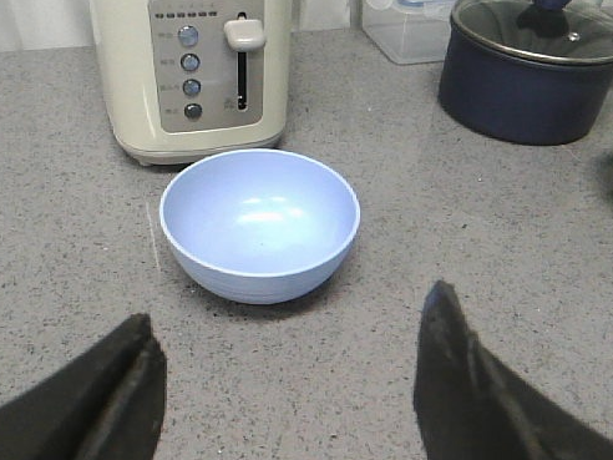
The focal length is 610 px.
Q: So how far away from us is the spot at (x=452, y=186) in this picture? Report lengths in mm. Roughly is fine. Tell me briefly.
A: 534mm from the camera.
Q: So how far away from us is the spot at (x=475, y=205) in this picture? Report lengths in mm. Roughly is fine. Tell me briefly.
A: 516mm from the camera.
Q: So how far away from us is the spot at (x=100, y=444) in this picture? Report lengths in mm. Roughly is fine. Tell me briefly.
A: 84mm from the camera.
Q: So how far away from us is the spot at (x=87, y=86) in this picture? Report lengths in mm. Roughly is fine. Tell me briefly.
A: 626mm from the camera.
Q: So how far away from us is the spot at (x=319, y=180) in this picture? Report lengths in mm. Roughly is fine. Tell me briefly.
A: 451mm from the camera.
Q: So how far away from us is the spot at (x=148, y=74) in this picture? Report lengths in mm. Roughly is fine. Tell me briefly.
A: 456mm from the camera.
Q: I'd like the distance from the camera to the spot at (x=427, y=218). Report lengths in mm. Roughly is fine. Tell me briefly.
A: The camera is 499mm from the spot at (x=427, y=218).
